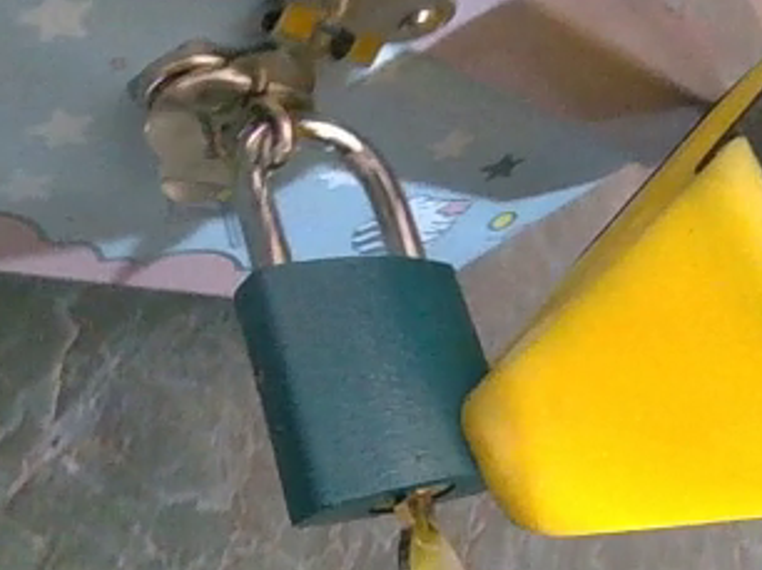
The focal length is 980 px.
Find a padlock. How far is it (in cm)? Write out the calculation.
Location: (364, 349)
Edges: (244, 334), (454, 280)
Span in pixels = sqrt((454 - 244)^2 + (334 - 280)^2) = 217 px
Physical span: about 2.2 cm
Depth = focal length * physical span / span in pixels = 980 * 2.2 / 217 = 9.9 cm
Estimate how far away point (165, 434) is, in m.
0.157
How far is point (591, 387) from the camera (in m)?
0.086
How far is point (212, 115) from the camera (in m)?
0.101
